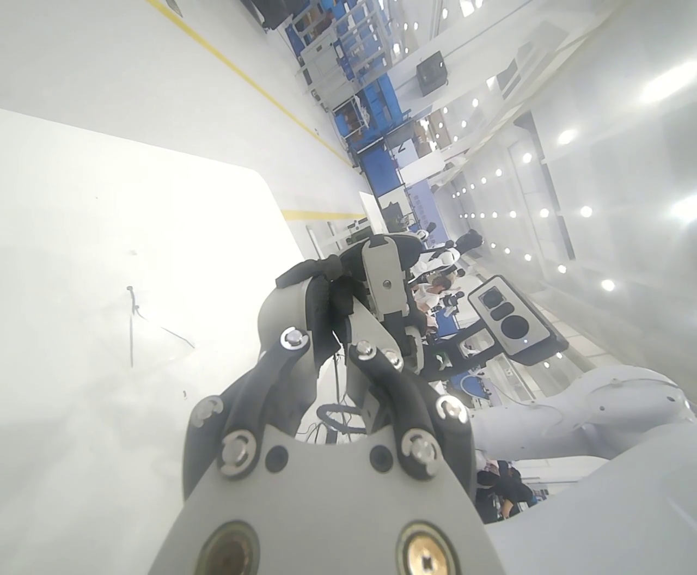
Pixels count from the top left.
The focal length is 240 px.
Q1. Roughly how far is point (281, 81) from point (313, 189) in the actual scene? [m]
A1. 1.75m

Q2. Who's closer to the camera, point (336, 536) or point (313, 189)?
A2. Point (336, 536)

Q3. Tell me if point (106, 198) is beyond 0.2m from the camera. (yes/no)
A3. Yes

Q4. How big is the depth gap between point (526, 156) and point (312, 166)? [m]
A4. 1.93m

